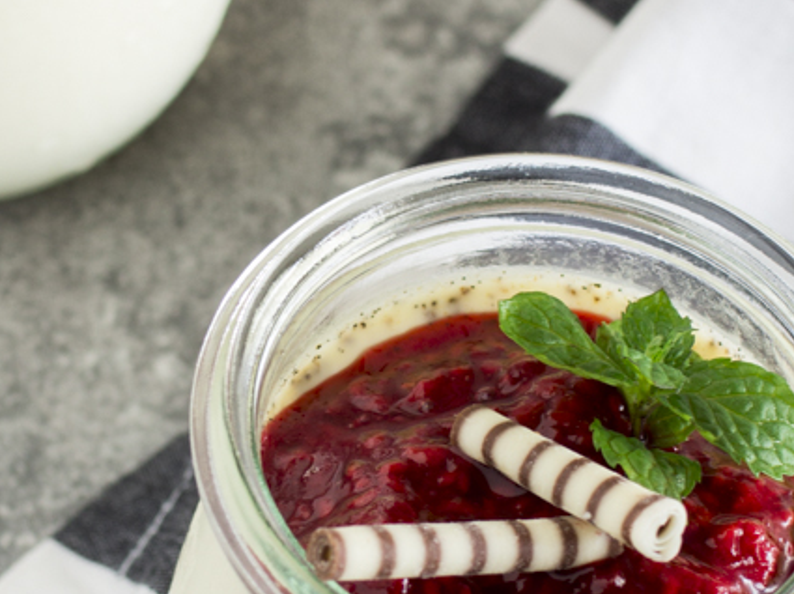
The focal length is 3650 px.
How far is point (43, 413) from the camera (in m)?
0.452
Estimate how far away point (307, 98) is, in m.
0.480
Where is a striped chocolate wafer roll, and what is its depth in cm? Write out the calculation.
Location: (453, 550)
Edge pixels: (307, 555), (615, 544)
Size in the image = sqrt((615 - 307)^2 + (555 - 544)^2) = 308 px
Physical size ≈ 2.9 cm
Depth = focal length * physical size / size in the image = 3650 * 2.9 / 308 = 34.4 cm
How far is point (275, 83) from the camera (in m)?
0.482
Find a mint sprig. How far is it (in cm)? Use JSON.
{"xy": [666, 389], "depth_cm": 35.4}
